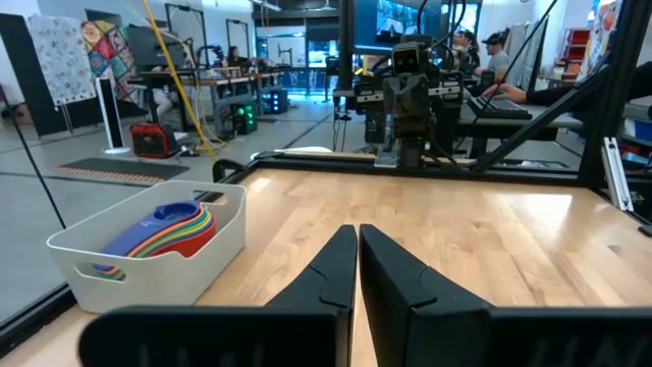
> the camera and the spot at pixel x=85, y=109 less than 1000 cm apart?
yes
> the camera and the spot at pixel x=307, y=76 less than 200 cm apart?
no
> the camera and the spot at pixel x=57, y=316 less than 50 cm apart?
yes
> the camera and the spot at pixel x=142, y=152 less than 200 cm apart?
no
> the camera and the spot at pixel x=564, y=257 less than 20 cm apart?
no
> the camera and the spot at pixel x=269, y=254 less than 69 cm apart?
yes
